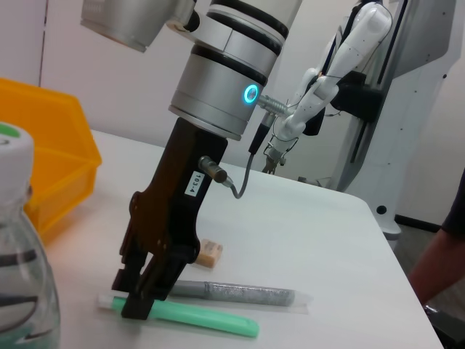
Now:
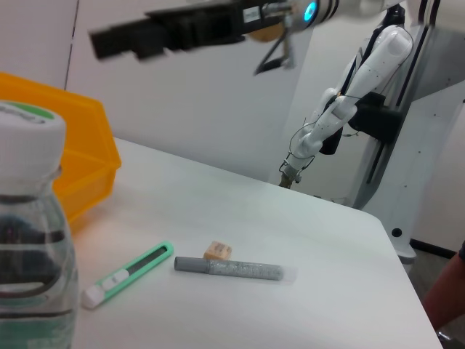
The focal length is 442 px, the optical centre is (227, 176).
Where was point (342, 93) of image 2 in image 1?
[323, 73]
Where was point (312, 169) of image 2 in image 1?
[296, 150]
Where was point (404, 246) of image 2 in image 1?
[389, 222]
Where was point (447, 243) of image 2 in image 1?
[431, 218]
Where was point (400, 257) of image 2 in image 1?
[385, 233]
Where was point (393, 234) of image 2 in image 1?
[378, 211]
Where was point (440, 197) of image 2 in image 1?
[423, 172]
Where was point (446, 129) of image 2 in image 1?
[427, 105]
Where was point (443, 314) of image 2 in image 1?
[430, 289]
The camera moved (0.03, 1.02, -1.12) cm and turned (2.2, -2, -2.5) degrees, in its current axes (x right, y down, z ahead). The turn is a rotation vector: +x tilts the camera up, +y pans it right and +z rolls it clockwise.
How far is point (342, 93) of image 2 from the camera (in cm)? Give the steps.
Match in image 1: (323, 73)
Lens distortion: small
Without the rotation = (323, 73) rotated by (-2.2, 2, 2.5) degrees = (342, 95)
Parallax in y = 95 − 93 = 2 px, too small to triangulate
Depth by eye ≈ 204.3 cm
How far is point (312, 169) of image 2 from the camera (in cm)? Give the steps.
Match in image 1: (296, 150)
Lens distortion: small
Without the rotation = (296, 150) rotated by (-2.2, 2, 2.5) degrees = (312, 170)
Parallax in y = 170 − 169 = 1 px, too small to triangulate
Depth by eye ≈ 278.9 cm
